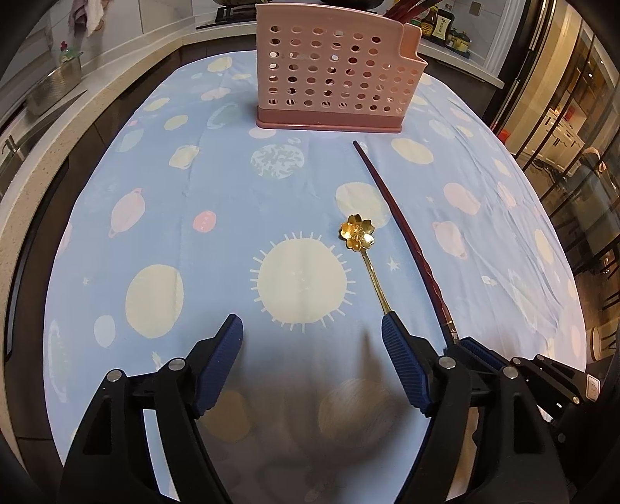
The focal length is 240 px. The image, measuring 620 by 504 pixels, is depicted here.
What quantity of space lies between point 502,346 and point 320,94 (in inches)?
11.72

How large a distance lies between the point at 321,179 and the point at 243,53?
40.2 cm

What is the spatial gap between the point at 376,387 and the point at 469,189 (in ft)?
0.780

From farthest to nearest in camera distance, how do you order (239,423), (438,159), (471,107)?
(471,107) → (438,159) → (239,423)

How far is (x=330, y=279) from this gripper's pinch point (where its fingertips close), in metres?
0.038

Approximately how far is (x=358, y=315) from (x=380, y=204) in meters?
0.100

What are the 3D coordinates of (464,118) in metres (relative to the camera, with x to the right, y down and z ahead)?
(0.303, -0.264, 0.344)

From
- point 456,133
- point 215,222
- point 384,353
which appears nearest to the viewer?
point 384,353

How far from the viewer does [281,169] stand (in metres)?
0.207

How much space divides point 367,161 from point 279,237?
125 millimetres

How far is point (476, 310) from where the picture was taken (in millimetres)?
159

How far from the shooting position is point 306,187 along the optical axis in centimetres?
19.9

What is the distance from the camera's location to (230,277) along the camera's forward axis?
15.5 centimetres

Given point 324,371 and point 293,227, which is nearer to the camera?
point 324,371

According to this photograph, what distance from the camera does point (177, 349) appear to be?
127mm

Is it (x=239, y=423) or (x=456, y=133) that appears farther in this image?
(x=456, y=133)

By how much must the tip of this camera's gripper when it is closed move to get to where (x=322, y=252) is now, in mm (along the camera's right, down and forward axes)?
(9, -34, 41)

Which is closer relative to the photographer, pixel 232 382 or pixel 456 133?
pixel 232 382

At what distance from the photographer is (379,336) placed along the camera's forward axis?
0.477ft

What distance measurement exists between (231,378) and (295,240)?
0.105m

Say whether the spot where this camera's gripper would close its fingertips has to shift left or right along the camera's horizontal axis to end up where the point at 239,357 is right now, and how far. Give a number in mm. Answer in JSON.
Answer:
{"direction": "left", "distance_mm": 43}

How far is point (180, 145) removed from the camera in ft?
0.709

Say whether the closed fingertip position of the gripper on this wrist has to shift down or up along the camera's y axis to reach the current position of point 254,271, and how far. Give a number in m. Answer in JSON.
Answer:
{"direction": "up", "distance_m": 0.021}

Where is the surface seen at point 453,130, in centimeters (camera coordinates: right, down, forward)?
(23.0, -19.5, 29.8)

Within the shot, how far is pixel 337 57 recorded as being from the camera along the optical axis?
0.568 ft

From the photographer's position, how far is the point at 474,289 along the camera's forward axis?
16.8 cm

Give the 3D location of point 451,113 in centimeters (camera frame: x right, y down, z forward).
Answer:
(26.9, -26.5, 34.1)
